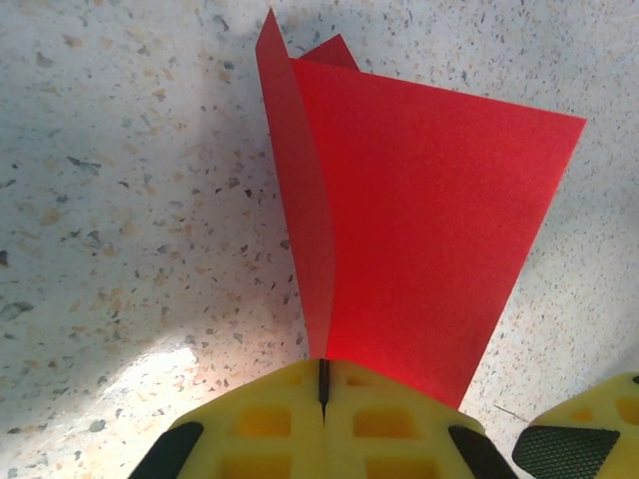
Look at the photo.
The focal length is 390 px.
Seen from the camera, pixel column 129, row 225 lies at a depth of 0.10 m.
Of pixel column 591, row 307 and pixel column 483, row 235, the camera is farther from pixel column 591, row 307.
In this image, the depth of the paper plane @ column 419, row 230 is roughly 0.10 m.
